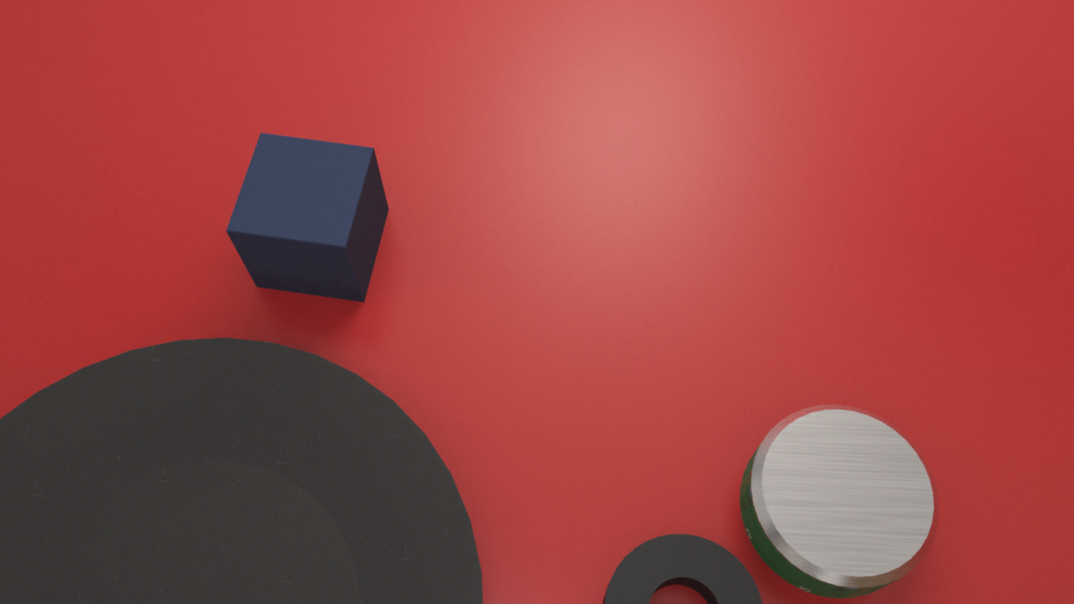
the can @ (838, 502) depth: 43 cm
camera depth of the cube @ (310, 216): 46 cm
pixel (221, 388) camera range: 47 cm
